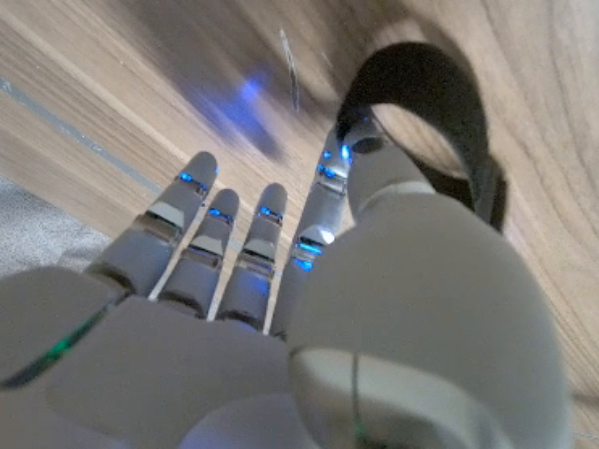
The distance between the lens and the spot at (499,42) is 11.3 cm.
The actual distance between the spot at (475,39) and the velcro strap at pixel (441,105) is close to 2.0 cm.
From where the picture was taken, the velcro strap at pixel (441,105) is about 12.2 cm away.
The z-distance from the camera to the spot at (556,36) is 10.6 cm.
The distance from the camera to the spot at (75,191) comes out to 38.8 cm.
